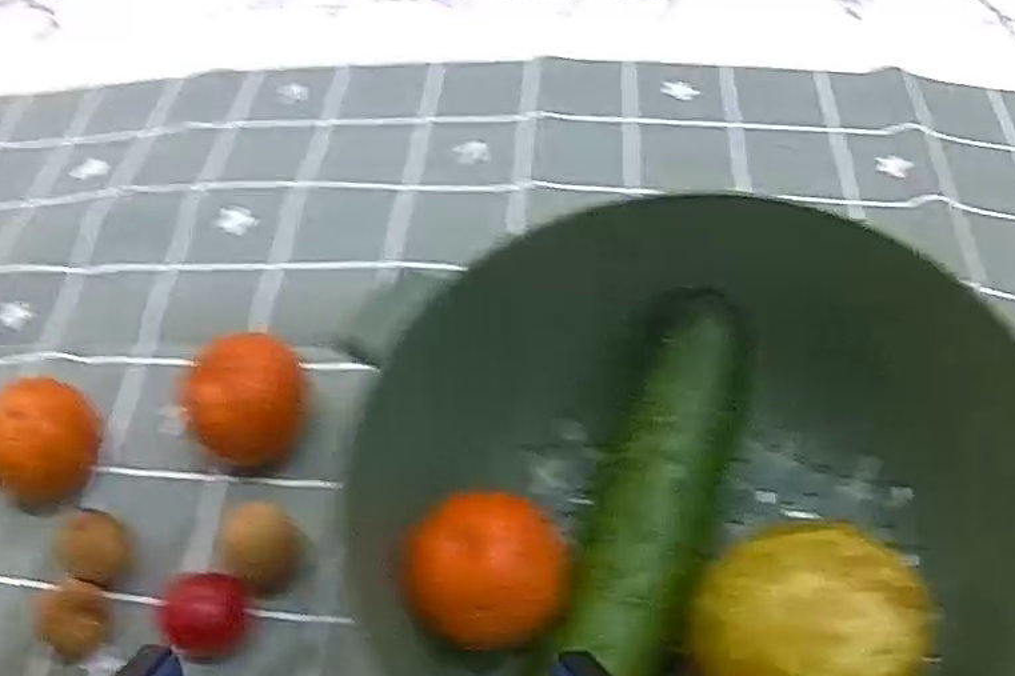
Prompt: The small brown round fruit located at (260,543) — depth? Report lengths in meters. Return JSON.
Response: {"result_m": 0.315}

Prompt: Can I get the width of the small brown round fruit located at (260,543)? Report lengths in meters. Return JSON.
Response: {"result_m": 0.028}

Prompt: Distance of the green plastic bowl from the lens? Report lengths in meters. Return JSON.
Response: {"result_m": 0.280}

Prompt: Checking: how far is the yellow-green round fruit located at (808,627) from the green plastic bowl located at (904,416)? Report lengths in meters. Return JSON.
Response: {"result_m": 0.096}

